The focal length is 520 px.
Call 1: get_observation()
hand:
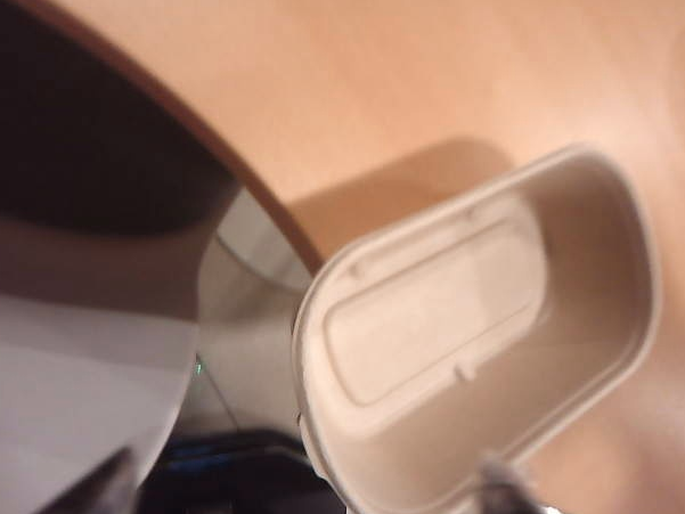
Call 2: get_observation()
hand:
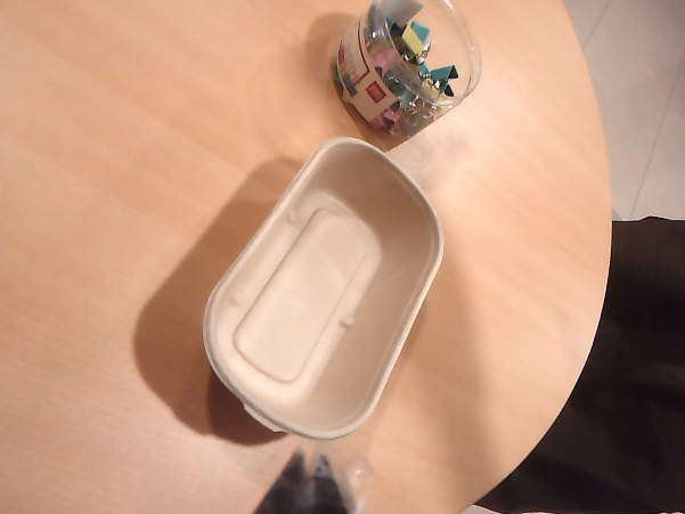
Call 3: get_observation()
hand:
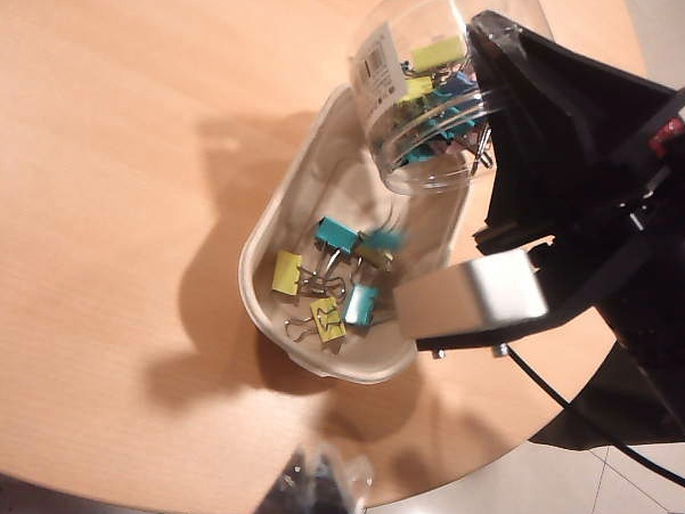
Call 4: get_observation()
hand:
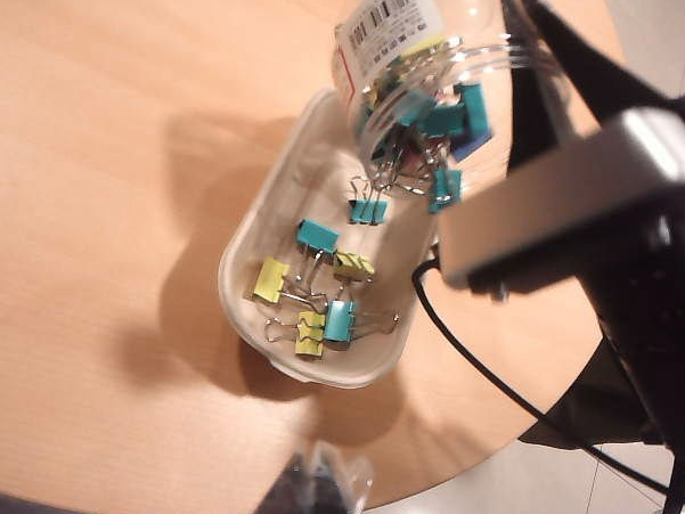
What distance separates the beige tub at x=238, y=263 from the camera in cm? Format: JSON {"result_cm": 27.9}
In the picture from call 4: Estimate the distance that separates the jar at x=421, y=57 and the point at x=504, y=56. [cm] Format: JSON {"result_cm": 3.4}
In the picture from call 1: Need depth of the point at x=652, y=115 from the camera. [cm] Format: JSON {"result_cm": 32.5}
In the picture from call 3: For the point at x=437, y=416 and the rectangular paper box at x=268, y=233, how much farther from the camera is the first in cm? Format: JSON {"result_cm": 6.2}
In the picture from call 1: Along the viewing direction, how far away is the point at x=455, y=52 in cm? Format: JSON {"result_cm": 25.5}
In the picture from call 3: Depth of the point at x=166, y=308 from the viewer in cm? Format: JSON {"result_cm": 29.1}
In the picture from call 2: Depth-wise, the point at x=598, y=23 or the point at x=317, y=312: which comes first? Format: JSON {"result": "point at x=317, y=312"}
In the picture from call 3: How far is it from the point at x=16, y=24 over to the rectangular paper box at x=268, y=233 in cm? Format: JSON {"result_cm": 18.6}
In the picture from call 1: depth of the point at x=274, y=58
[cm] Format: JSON {"result_cm": 21.4}
